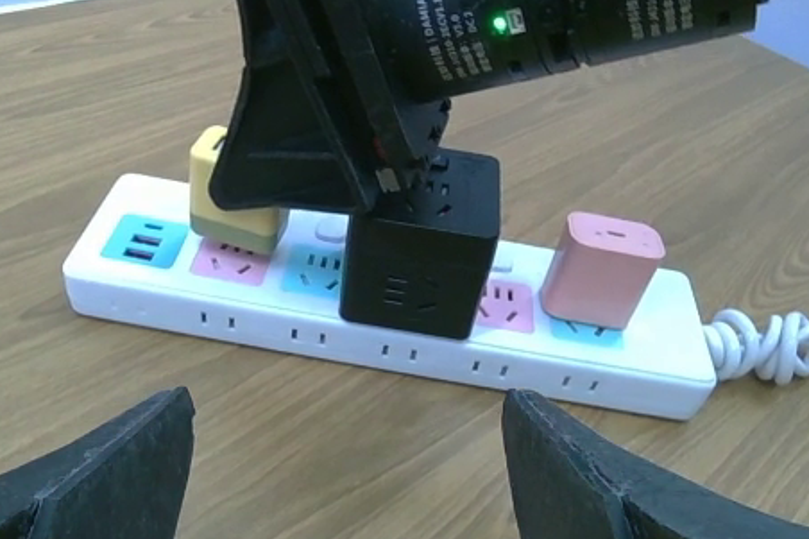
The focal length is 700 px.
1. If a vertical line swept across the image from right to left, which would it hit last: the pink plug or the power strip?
the power strip
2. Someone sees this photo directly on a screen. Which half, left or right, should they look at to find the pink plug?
right
